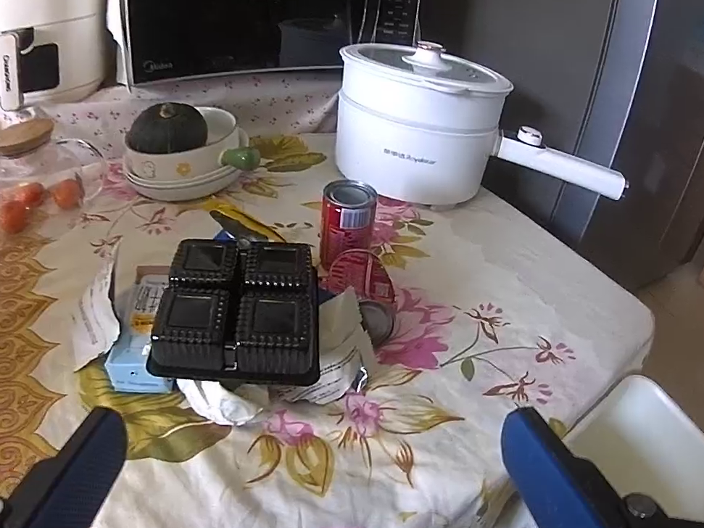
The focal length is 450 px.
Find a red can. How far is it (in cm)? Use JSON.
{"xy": [350, 204], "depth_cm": 39.1}
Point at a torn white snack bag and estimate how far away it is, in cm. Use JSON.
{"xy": [92, 318], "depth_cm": 32.9}
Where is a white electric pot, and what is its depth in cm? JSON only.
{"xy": [418, 135], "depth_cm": 48.6}
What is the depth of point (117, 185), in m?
0.56
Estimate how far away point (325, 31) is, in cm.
58.6
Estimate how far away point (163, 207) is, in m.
0.52
